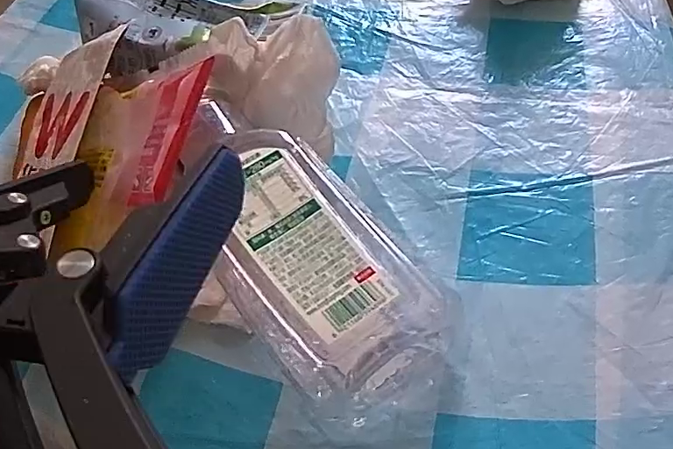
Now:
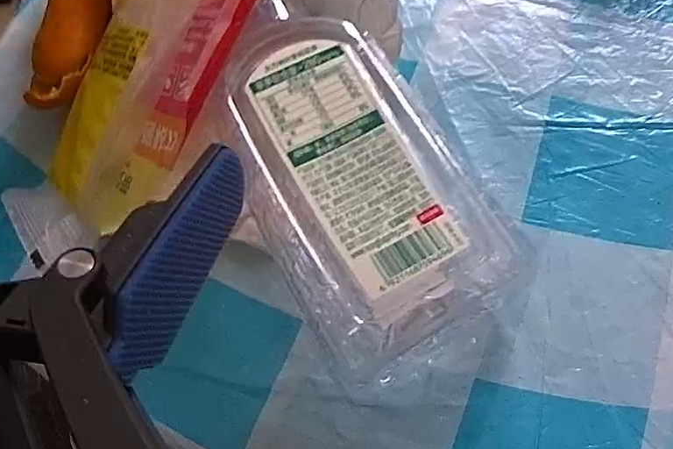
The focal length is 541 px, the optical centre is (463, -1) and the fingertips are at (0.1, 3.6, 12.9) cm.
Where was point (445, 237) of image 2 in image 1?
[379, 290]
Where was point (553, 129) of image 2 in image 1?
[475, 198]
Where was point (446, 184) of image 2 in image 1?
[380, 253]
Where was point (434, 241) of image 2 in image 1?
[370, 295]
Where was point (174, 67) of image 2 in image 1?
[139, 168]
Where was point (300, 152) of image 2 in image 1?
[256, 239]
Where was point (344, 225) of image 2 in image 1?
[299, 291]
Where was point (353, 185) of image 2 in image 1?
[303, 259]
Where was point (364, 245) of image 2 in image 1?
[316, 304]
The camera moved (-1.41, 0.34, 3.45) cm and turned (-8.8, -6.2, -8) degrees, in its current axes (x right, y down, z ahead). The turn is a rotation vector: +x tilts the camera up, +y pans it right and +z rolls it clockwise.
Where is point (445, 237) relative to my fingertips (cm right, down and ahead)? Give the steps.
Match in image 1: (379, 290)
Lens distortion: too large to triangulate
Estimated depth: about 11.4 cm
Right of the camera: about -0.4 cm
Down from the camera: about 5.4 cm
From the fingertips = (right, down, depth) - fingertips = (-0.4, 5.4, 11.4) - (0.1, 3.6, 12.9) = (-0.5, 1.8, -1.5) cm
Between the fingers? maybe
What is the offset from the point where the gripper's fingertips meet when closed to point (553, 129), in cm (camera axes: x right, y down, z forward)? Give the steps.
Match in image 1: (475, 198)
Lens distortion: too large to triangulate
Estimated depth: about 20.1 cm
Right of the camera: about 3.5 cm
Down from the camera: about 5.0 cm
From the fingertips = (right, down, depth) - fingertips = (3.5, 5.0, 20.1) - (0.1, 3.6, 12.9) = (3.4, 1.4, 7.2) cm
Between the fingers? no
